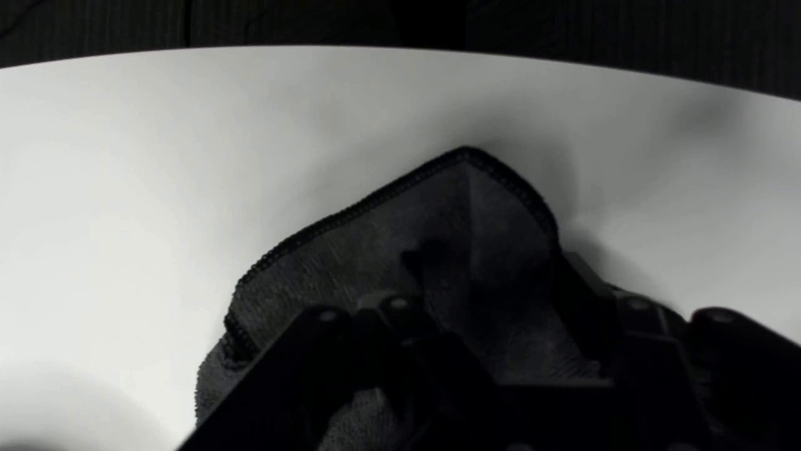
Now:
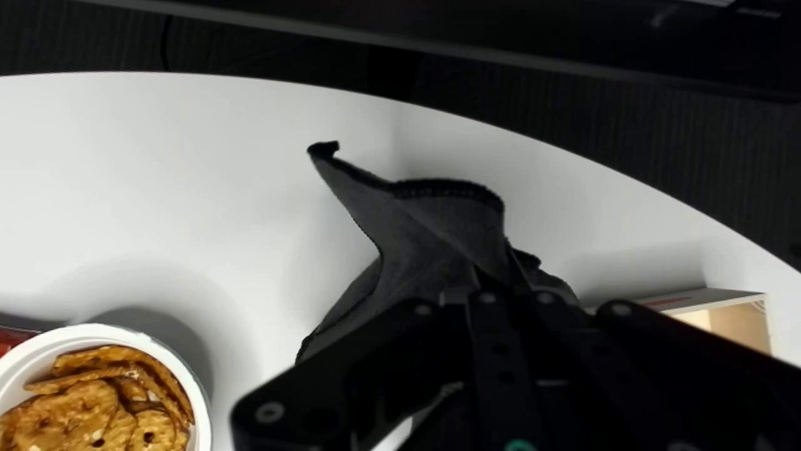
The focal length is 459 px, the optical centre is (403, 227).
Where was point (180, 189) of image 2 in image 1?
[65, 249]
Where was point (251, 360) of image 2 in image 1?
out of view
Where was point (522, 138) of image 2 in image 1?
[652, 88]
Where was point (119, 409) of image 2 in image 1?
out of view
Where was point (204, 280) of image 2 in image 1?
[113, 395]
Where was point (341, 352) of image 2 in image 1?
on the gripper
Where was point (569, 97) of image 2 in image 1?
[686, 32]
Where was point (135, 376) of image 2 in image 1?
out of view
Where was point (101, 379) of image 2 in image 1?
out of view
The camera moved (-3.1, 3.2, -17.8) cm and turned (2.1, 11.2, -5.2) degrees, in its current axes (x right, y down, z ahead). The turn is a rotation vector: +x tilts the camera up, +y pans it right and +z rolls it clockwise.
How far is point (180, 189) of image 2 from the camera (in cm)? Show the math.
In image 1: (65, 249)
Lens distortion: small
With the camera's turn undone = (65, 249) rotated by (-2.1, -11.2, 5.2) degrees = (-101, 230)
Disparity in x = -101 - 180 = -281 px
Pixels from centre = -101 - 403 = -504 px
Depth = (focal length * move right - pixels from centre * move ahead) / disparity = (459 * (-3.1) - (-504) * (-17.8)) / (-281) = (-1422.9 - 8971.2) / (-281) = -10394.1 / (-281) = 37.0 cm
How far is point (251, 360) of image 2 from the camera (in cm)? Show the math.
In image 1: out of view, so can't triangulate
Depth by eye: about 36.8 cm
